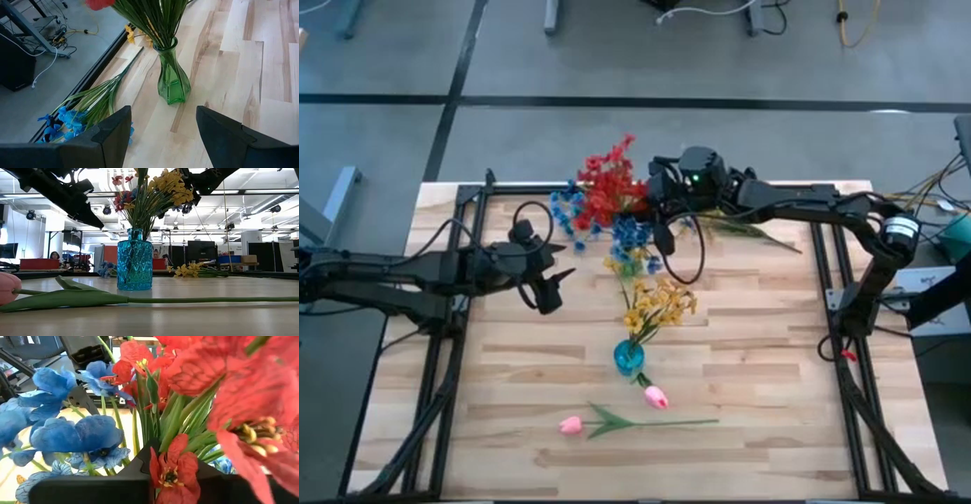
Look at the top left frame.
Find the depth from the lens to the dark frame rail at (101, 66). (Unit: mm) It's about 408 mm away.
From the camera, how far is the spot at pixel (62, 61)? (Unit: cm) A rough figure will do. Close to 213 cm.
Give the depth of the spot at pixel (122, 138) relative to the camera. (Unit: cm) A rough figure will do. About 8 cm.
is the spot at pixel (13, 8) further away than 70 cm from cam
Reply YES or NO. YES
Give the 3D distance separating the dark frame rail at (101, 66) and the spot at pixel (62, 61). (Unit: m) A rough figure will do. About 2.07 m apart.
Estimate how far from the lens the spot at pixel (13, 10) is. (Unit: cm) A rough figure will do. Approximately 182 cm.
